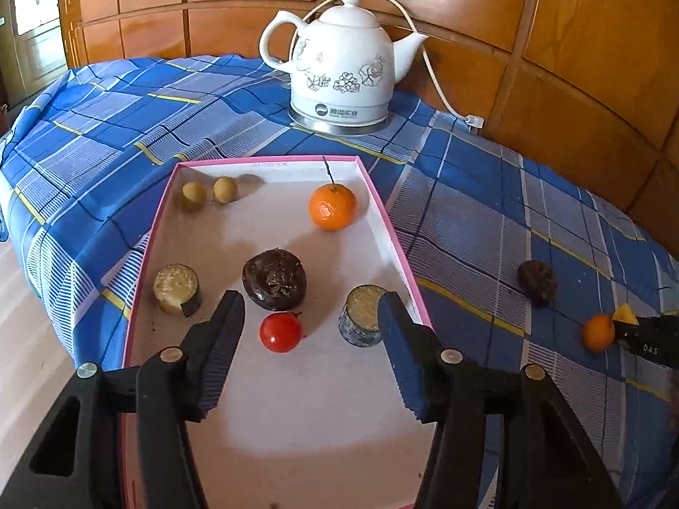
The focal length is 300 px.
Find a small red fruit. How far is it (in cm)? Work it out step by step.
Position in the image: (281, 333)
Edges: (258, 333), (302, 333)
Span in pixels = 302 - 258 = 44 px
Actual span: about 2.7 cm
Depth = focal length * actual span / span in pixels = 300 * 2.7 / 44 = 18.4 cm
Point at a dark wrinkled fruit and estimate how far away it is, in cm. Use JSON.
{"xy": [274, 279], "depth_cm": 19.5}
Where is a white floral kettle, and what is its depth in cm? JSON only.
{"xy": [342, 74], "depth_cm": 34.0}
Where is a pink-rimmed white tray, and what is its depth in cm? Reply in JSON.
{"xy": [312, 414], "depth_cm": 15.3}
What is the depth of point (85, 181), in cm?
29.7
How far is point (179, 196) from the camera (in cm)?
27.2
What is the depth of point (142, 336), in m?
0.165
